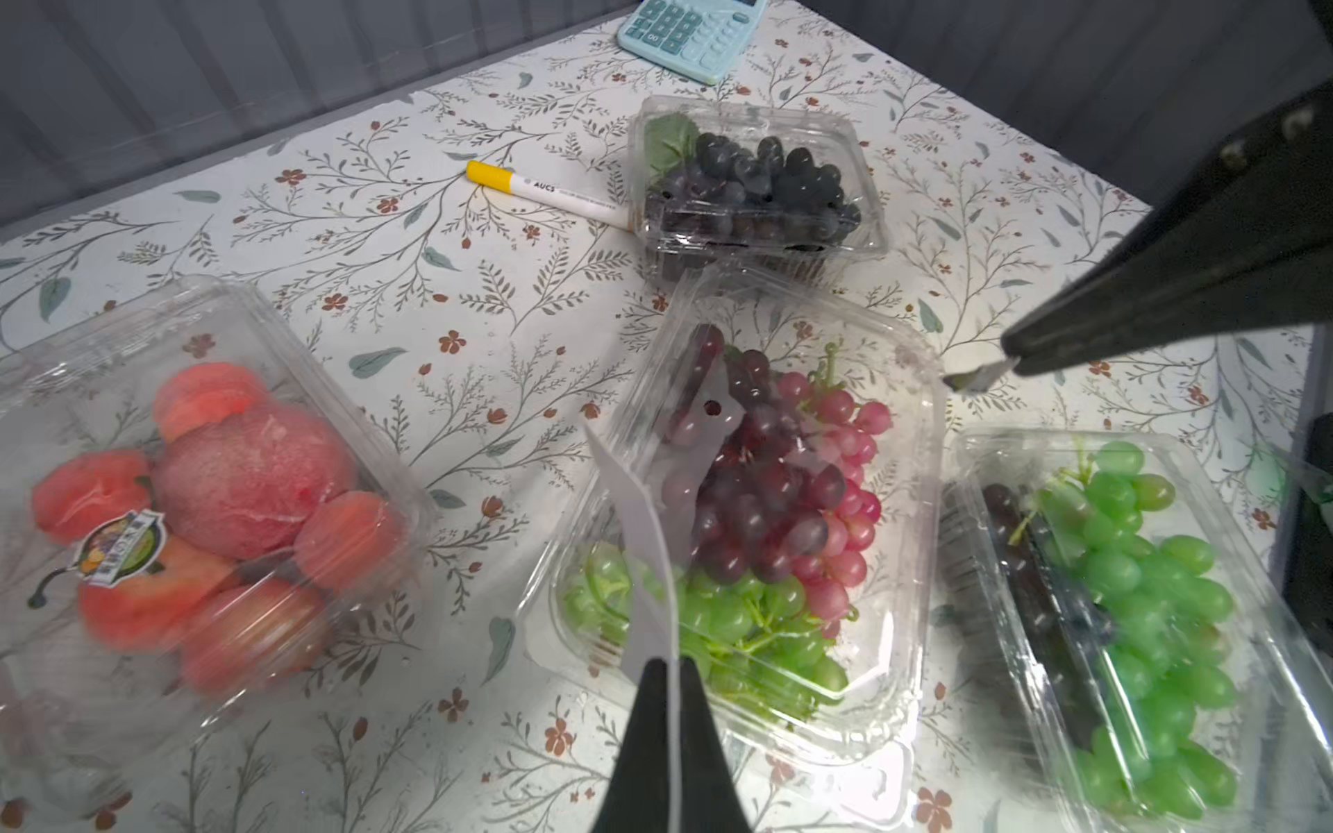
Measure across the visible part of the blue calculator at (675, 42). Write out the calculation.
Actual size ~ 13.4 cm
Opposite edges: (618, 42), (747, 42)
Apparent size = 747 - 618 = 129 px
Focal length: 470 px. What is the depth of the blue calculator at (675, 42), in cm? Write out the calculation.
Depth = focal length * actual size / apparent size = 470 * 13.4 / 129 = 48.8 cm
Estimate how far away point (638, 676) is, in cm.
10.2
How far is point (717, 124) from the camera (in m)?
0.342
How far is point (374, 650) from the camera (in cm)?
21.9
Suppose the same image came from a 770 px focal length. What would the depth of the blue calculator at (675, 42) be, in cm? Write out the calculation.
Depth = focal length * actual size / apparent size = 770 * 13.4 / 129 = 80.0 cm
